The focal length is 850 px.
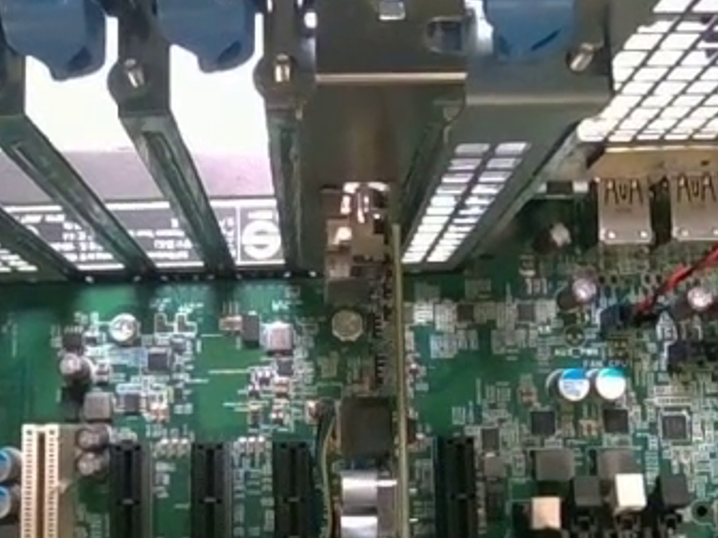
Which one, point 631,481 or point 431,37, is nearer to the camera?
point 431,37

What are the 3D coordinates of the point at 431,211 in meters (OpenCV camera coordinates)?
(0.014, -0.011, 0.168)

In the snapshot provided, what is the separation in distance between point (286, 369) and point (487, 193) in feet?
0.27

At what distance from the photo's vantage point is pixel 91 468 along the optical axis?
20.4 centimetres

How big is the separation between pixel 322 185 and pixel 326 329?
7.7cm

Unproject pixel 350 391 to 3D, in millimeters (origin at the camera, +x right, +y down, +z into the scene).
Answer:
(-2, 32, 219)

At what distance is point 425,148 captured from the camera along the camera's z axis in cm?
13.6

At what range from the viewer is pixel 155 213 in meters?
0.18

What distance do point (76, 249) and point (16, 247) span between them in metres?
0.01

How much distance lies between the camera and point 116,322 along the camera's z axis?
21.9 centimetres

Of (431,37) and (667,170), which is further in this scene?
(667,170)

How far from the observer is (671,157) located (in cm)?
20.5

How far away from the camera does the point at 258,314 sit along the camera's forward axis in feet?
0.73

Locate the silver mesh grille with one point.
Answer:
[697, 41]

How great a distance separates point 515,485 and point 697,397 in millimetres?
53

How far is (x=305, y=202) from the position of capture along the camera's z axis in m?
0.16

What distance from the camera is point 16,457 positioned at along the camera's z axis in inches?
8.13

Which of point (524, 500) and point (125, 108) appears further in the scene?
point (524, 500)
